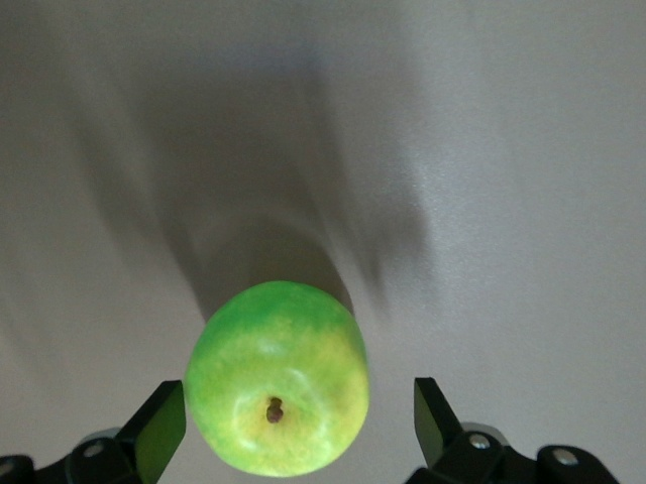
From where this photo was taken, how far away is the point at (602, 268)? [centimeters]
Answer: Roughly 18 centimeters.
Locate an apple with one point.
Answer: (277, 393)
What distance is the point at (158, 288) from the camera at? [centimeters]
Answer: About 20 centimeters.
